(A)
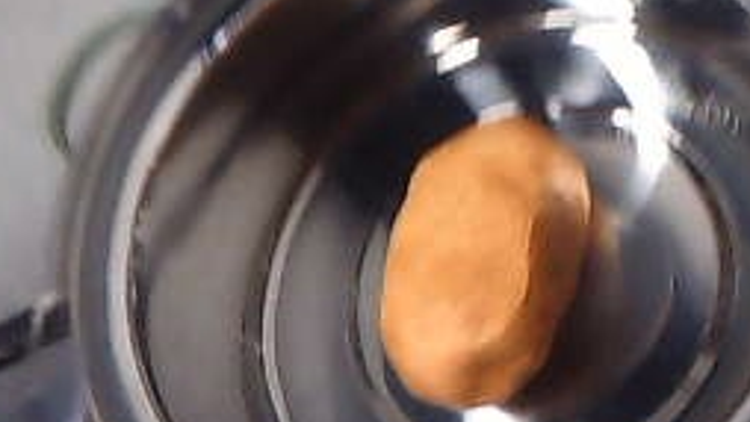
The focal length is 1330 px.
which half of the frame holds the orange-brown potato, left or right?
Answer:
right
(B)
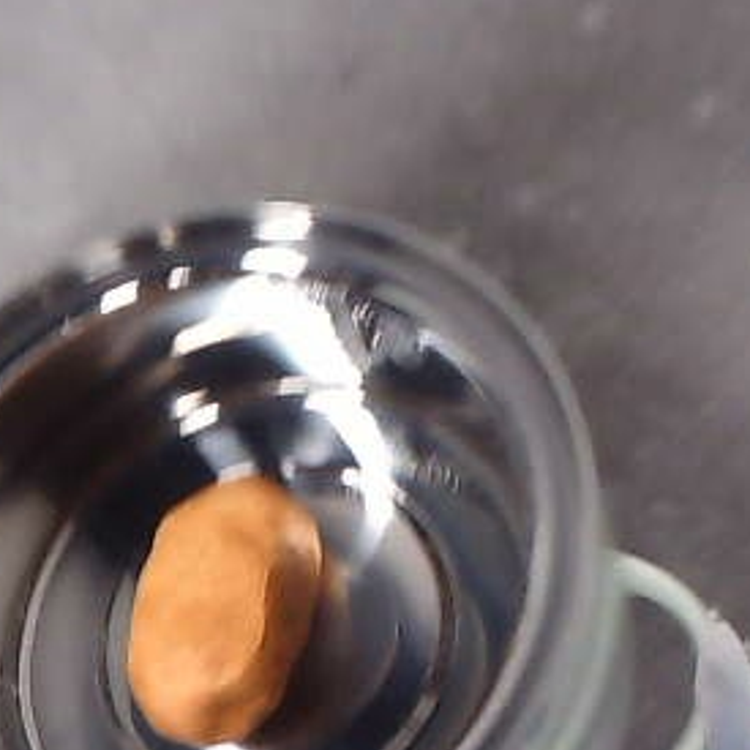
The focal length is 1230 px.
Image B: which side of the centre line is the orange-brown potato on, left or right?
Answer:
left
